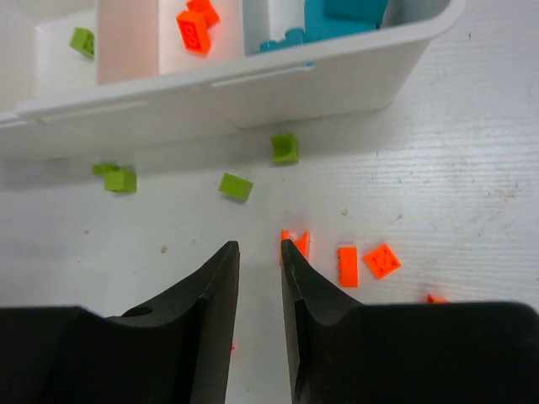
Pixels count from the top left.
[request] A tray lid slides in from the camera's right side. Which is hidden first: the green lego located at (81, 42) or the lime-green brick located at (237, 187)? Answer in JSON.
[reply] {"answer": "the lime-green brick"}
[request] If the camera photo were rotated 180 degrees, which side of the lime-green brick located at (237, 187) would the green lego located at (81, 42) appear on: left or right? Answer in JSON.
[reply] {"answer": "right"}
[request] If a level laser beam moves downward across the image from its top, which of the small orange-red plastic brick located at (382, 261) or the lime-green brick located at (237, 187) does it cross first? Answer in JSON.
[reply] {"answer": "the lime-green brick"}
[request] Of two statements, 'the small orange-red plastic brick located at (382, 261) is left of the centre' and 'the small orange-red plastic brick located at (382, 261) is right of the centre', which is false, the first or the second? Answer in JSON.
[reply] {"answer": "the first"}
